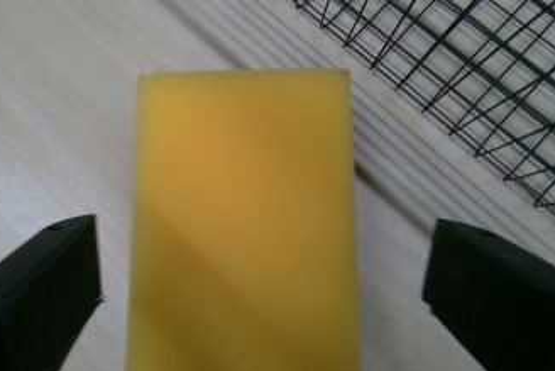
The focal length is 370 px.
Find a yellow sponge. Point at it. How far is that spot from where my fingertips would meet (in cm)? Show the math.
Where the fingertips would meet: at (253, 224), depth ≈ 11.2 cm
Yellow sponge: at (244, 310), depth ≈ 10.7 cm
Forward = object depth − fingertip depth = 10.7 − 11.2 = -0.5 cm
Right of the fingertips ≈ -0.3 cm
Down from the fingertips ≈ 2.5 cm
Straight-line distance = √(forward² + right² + down²) = √((-0.5)² + (-0.3)² + 2.5²) = 2.6 cm
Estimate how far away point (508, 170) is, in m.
0.131
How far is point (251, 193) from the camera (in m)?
0.112
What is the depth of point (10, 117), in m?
0.155
